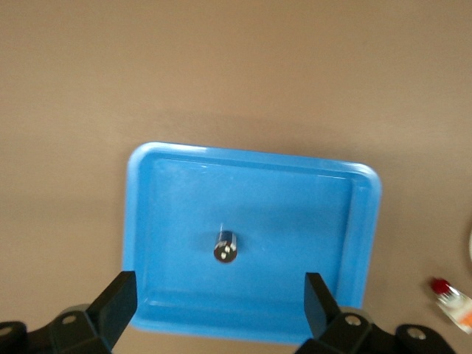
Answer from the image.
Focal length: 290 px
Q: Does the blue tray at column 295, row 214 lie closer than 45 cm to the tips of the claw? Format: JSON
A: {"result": true}
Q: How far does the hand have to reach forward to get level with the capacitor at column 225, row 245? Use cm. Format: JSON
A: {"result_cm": 19.5}
